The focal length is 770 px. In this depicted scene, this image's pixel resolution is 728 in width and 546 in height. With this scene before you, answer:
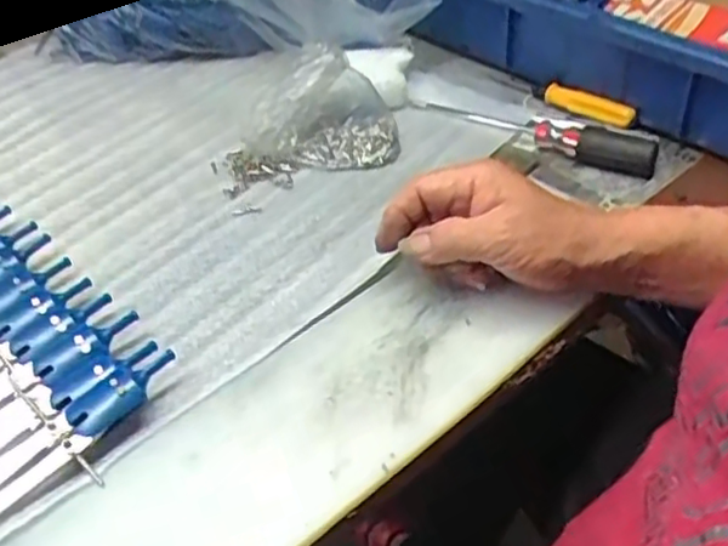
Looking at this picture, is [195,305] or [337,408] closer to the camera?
[337,408]

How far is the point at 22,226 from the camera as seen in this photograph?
0.471 metres

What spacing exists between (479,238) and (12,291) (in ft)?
0.845

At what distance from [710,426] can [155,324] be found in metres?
0.293

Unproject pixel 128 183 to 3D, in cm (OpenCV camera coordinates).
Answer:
(-15.8, -6.0, 52.0)

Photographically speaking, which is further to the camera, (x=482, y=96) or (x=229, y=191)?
(x=482, y=96)

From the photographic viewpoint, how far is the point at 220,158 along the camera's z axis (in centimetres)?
54.4

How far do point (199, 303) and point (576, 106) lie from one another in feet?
0.980

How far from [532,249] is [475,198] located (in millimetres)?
40

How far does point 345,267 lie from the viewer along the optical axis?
17.69 inches

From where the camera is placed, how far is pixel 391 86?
0.557 m

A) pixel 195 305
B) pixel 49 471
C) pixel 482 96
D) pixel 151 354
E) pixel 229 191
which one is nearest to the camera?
pixel 49 471

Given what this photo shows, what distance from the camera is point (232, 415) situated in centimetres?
38.0

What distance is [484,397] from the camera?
0.385 metres

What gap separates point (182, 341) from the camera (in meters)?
0.418

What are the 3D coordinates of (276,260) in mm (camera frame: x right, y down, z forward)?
(-53, -8, 463)

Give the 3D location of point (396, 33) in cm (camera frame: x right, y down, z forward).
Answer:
(2.4, -17.8, 57.5)

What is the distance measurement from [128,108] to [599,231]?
1.097ft

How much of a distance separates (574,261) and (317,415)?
0.148m

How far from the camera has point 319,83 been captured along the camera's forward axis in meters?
0.506

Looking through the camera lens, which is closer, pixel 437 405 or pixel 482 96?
pixel 437 405

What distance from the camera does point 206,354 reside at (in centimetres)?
41.2

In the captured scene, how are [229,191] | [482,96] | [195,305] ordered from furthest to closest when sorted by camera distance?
[482,96] > [229,191] > [195,305]
